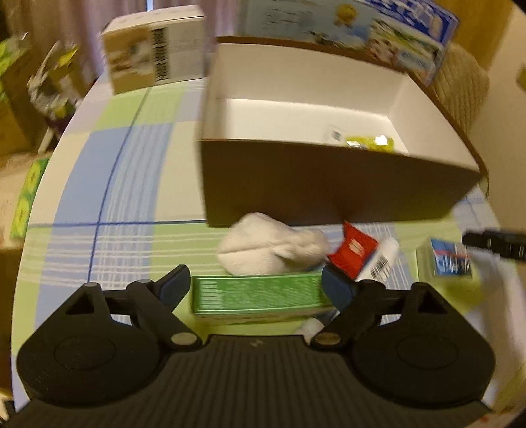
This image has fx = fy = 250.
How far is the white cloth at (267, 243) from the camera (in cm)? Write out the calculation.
Actual size: about 9.3 cm
Opposite edges: (220, 243), (328, 243)
Size in pixels = 328 - 220 = 108 px
Depth = focal length * actual size / size in pixels = 250 * 9.3 / 108 = 21.5 cm
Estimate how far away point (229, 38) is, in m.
0.293
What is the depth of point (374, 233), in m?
0.275
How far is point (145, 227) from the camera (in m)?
0.250
